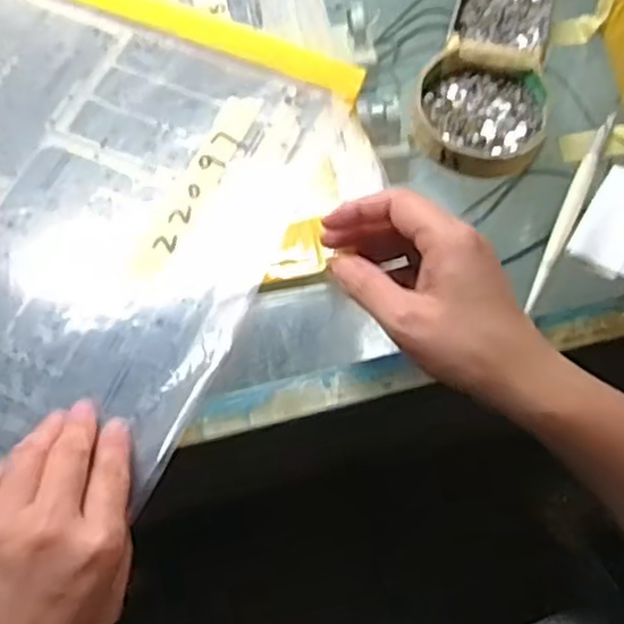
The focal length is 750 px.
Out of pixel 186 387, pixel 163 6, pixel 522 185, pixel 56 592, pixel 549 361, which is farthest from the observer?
pixel 522 185

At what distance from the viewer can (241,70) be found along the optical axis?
484 mm

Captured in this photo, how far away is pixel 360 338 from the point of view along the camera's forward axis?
414 millimetres

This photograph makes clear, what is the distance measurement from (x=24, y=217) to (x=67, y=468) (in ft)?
0.565

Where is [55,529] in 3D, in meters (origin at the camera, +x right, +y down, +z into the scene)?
(-0.108, 0.091, 0.314)

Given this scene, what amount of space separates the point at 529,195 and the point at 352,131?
0.243 m

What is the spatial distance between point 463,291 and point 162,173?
0.207 meters

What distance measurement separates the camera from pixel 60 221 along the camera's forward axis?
1.468 feet

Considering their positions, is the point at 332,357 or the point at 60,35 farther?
the point at 60,35

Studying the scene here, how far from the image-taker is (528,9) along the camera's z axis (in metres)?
0.505

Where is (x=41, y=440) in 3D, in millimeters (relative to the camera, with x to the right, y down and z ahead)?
(-128, 61, 358)

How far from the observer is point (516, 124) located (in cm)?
46.4

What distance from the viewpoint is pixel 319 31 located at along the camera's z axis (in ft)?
1.664

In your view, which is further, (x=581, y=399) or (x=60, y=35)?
(x=60, y=35)

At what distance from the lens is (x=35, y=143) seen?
470 millimetres

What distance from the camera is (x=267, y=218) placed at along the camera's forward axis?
44.2cm

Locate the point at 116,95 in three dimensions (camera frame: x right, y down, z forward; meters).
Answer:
(-0.121, -0.133, 0.483)

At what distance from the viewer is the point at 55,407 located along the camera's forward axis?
1.321 feet

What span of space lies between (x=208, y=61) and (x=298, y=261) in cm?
15.7

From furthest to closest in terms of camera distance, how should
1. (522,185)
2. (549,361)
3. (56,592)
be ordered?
(522,185), (549,361), (56,592)

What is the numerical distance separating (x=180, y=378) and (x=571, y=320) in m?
0.220

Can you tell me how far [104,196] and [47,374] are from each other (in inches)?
4.40

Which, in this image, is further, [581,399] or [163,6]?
[163,6]
